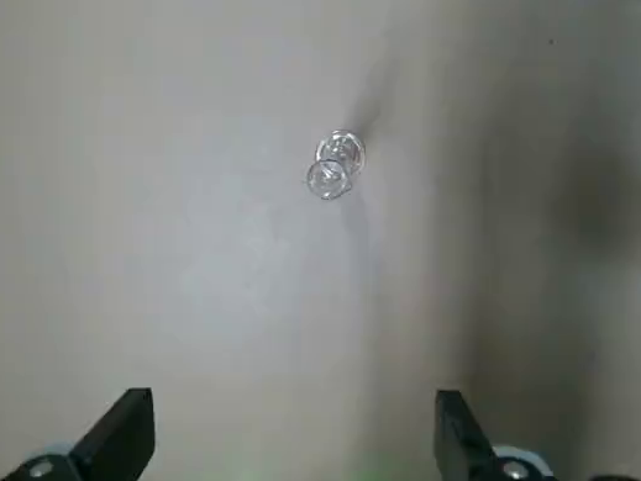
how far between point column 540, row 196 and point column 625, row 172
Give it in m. 0.101
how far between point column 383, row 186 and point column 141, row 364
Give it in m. 0.414
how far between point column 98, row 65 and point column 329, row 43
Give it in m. 0.278
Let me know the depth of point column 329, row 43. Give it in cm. 54.9
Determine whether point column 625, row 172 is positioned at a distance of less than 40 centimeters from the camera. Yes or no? no
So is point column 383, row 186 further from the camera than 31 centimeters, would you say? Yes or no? yes
